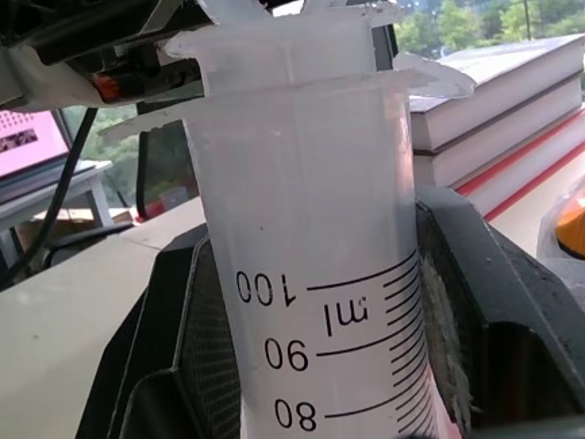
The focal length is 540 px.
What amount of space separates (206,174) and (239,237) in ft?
0.035

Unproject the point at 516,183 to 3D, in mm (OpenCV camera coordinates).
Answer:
(198, -33, 482)

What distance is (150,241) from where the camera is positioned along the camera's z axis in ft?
2.193

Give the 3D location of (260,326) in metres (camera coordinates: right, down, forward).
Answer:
(-0.005, 0.016, 0.082)

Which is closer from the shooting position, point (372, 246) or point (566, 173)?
point (372, 246)

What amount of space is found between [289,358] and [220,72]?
4.4 cm

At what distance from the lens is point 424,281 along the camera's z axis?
0.090 metres

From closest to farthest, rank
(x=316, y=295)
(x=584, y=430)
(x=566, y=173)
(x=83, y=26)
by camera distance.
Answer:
(x=584, y=430), (x=316, y=295), (x=83, y=26), (x=566, y=173)

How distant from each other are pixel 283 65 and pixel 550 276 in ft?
0.146

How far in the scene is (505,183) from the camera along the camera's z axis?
46.9 centimetres

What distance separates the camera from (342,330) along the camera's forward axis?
0.262 feet

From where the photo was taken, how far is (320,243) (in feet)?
0.249

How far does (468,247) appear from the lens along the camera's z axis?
7.6 centimetres

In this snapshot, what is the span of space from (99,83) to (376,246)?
142 mm

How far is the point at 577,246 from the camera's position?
1.095 ft

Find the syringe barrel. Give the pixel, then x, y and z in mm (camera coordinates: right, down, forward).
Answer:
(315, 284), at (3, 9, 77)

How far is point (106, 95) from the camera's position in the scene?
0.601ft

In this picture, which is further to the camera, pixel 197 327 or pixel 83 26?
pixel 83 26
